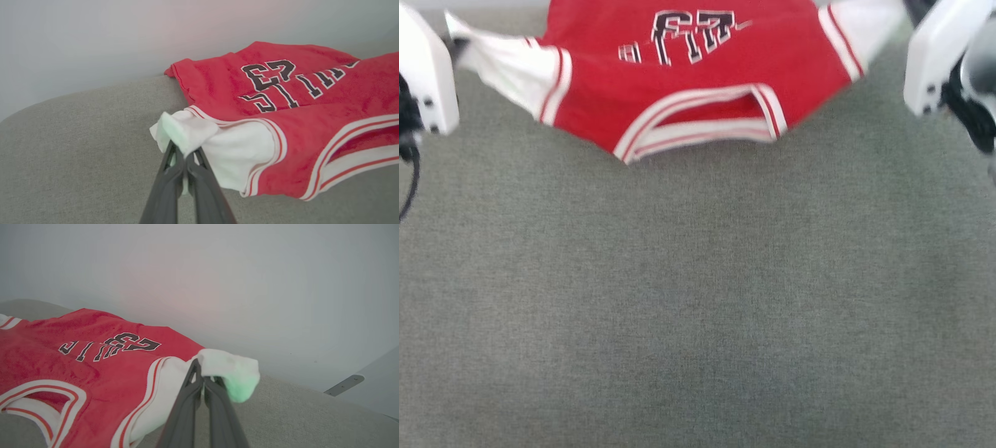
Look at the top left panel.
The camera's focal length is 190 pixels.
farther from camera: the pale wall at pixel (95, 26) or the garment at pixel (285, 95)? The pale wall.
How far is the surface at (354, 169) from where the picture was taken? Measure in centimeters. ~20.5 centimeters.
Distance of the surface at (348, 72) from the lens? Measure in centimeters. ~27.2 centimeters.
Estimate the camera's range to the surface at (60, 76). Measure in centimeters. ~37.7 centimeters.
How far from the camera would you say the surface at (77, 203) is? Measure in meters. ~0.208 meters.
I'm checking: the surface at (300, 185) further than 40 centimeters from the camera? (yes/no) No.
